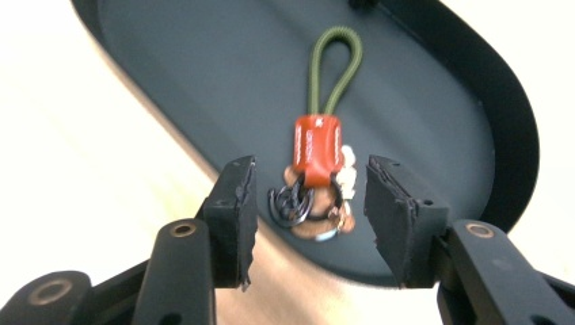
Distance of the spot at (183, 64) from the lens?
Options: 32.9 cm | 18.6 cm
18.6 cm

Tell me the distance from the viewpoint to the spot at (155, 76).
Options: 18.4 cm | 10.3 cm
18.4 cm

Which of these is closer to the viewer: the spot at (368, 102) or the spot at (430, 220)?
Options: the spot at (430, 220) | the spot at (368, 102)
the spot at (430, 220)

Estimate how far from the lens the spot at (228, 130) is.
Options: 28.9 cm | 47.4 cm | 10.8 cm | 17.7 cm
17.7 cm

